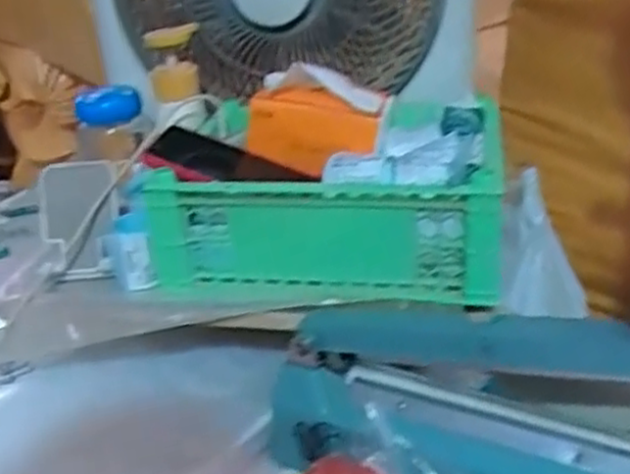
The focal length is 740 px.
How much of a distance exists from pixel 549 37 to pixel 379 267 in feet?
1.39

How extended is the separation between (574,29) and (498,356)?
51.4 cm

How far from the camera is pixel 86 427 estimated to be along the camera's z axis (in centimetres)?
65.0

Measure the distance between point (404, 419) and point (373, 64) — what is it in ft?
1.31

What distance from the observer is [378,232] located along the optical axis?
0.59 m

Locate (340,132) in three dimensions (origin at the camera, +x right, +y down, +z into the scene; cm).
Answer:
(2.3, -9.3, 66.1)

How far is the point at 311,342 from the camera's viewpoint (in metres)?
0.55

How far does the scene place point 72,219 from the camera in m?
0.64

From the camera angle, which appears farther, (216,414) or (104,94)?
(104,94)

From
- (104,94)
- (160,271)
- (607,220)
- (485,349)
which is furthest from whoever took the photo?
(607,220)

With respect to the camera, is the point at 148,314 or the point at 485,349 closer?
the point at 485,349

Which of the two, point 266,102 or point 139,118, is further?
point 139,118

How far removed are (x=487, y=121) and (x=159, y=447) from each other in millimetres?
387

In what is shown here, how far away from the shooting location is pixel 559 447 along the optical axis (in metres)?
0.48

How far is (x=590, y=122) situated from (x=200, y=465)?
0.61m

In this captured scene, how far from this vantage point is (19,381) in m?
0.67

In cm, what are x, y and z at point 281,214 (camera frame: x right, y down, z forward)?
(-2.7, -1.8, 60.1)

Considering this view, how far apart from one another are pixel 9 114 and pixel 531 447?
52.81 inches

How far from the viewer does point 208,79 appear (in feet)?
2.47

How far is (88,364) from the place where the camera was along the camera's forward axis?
69.8 centimetres

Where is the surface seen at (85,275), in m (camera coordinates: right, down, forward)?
(-0.203, 0.034, 0.659)

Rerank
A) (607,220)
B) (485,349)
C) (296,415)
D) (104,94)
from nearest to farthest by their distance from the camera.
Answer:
(485,349), (296,415), (104,94), (607,220)

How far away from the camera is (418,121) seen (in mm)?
715
